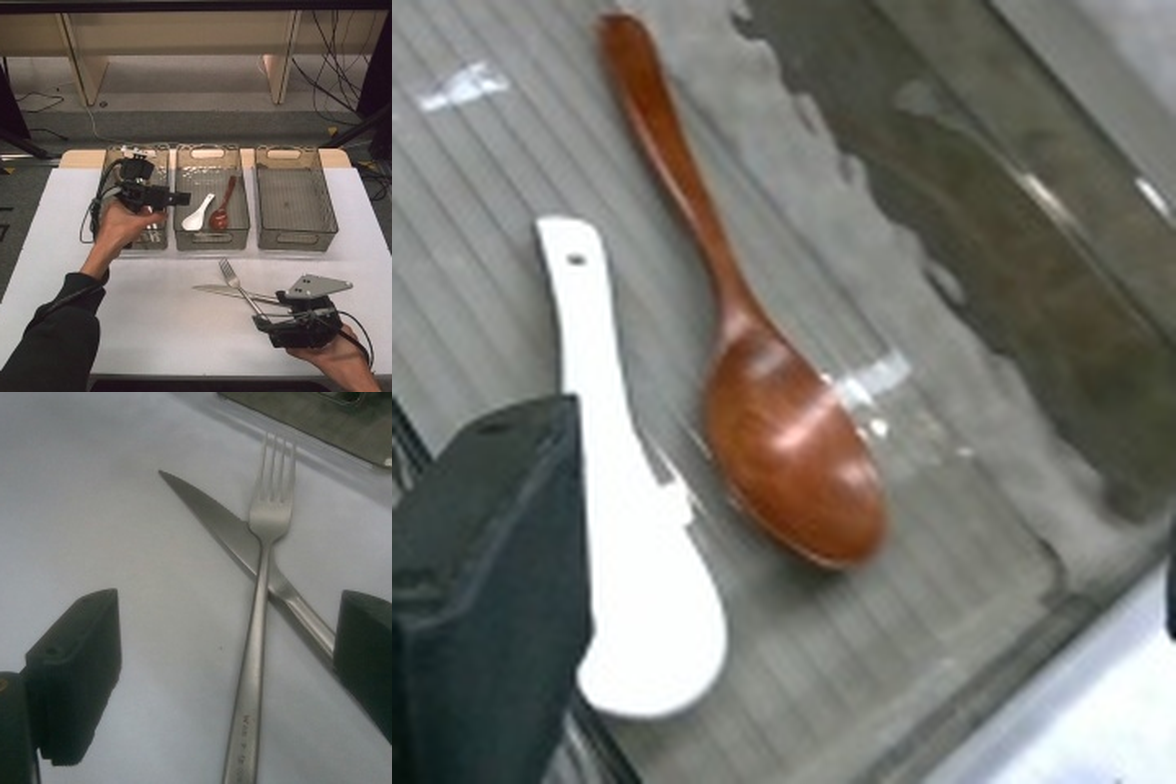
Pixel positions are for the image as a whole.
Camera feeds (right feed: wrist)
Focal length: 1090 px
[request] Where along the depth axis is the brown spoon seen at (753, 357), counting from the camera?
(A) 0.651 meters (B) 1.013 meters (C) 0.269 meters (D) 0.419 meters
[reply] C
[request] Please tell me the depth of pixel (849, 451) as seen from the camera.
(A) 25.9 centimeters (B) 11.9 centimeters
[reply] A
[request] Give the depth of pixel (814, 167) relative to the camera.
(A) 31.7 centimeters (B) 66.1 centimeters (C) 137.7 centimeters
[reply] A
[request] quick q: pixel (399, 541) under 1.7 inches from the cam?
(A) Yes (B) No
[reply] B
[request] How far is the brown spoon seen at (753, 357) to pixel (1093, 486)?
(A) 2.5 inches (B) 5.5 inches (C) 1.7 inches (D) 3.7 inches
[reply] D
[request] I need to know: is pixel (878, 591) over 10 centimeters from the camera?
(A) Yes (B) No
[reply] A
